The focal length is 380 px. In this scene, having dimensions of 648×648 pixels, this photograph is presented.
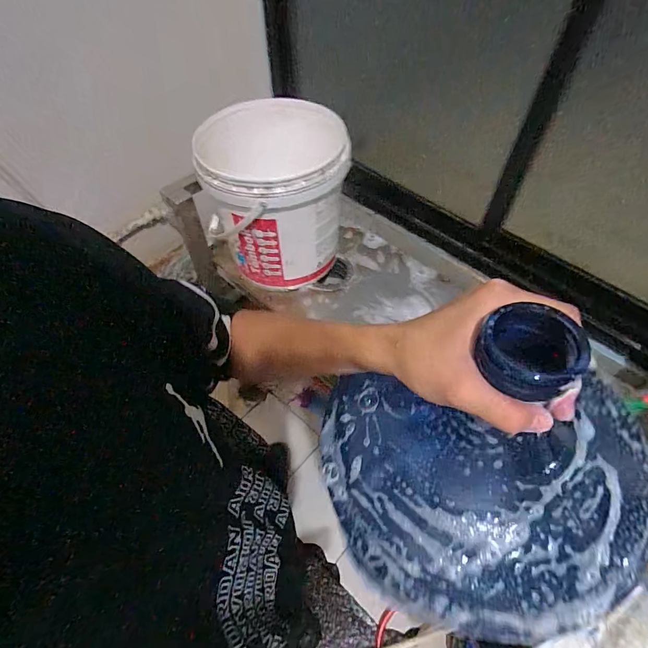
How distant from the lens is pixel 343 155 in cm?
72.9

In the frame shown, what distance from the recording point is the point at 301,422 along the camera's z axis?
147.9 cm

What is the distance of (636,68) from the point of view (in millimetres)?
543

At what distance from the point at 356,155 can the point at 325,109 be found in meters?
0.207

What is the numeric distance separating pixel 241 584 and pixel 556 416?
1.080 feet

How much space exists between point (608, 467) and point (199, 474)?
33.8cm

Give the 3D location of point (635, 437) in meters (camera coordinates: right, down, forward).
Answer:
(0.236, 0.086, 0.288)

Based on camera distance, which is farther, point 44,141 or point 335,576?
point 335,576

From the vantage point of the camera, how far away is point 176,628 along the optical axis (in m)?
0.315

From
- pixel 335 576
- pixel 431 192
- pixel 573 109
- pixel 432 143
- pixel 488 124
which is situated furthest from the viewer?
pixel 335 576

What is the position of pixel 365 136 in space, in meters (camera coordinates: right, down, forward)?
(0.102, -0.461, 0.939)

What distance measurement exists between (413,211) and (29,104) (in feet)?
3.070

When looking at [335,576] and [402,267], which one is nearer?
[402,267]

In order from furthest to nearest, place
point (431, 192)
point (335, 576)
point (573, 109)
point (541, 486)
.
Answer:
1. point (335, 576)
2. point (431, 192)
3. point (573, 109)
4. point (541, 486)

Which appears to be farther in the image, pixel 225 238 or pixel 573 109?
pixel 225 238

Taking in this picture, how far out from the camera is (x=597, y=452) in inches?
10.70

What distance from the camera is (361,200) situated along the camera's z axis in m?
1.090

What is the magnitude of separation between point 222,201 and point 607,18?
2.042 feet

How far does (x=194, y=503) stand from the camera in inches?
14.09

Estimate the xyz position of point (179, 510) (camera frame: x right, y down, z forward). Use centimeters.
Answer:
(-13.4, 17.3, 35.3)

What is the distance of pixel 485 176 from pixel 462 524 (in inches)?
31.48

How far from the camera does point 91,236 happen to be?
27.6cm

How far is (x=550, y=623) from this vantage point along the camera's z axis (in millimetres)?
242
